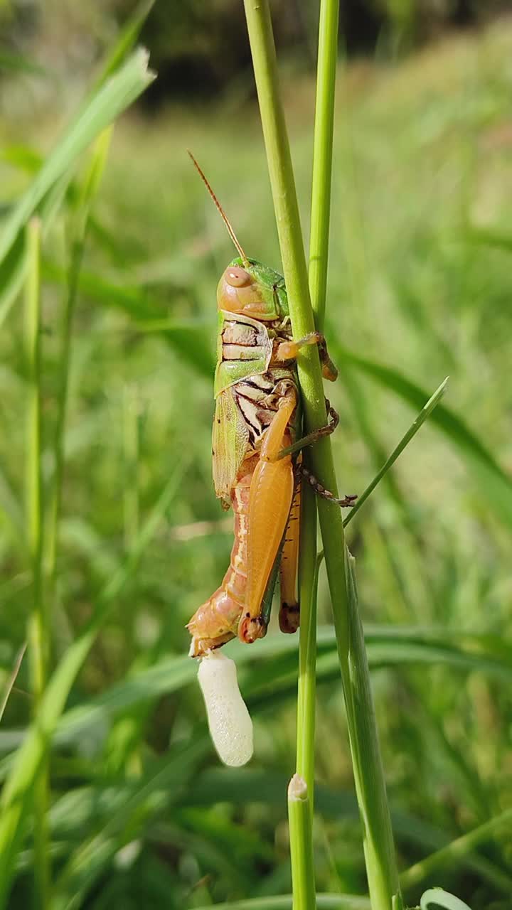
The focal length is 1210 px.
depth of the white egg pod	4 in
